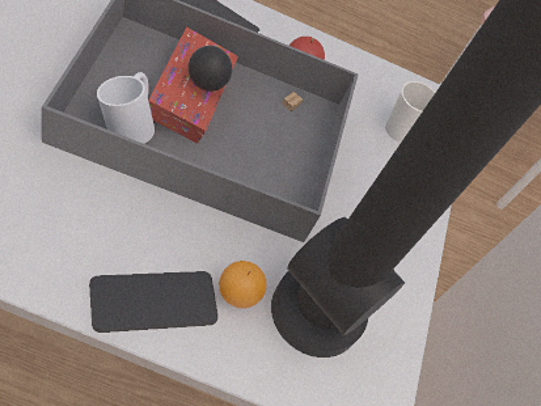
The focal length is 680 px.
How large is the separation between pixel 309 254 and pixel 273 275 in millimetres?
151

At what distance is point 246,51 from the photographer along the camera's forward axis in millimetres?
1136

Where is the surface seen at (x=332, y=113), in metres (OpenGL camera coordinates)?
(0.104, 0.151, -1.156)

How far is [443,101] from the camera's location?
580mm

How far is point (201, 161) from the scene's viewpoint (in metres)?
1.024

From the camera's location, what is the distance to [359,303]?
2.582 feet

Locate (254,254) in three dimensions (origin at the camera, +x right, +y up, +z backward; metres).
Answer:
(-0.022, -0.073, -0.962)

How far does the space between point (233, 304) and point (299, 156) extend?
30.4cm

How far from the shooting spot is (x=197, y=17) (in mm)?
1108

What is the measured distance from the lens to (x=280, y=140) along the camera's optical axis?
109.1 cm

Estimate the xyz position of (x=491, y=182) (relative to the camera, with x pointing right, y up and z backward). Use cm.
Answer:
(72.3, 6.6, -222.7)

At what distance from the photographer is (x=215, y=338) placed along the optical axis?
87.5 cm

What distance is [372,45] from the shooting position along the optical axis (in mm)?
2445

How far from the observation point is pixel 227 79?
3.343ft
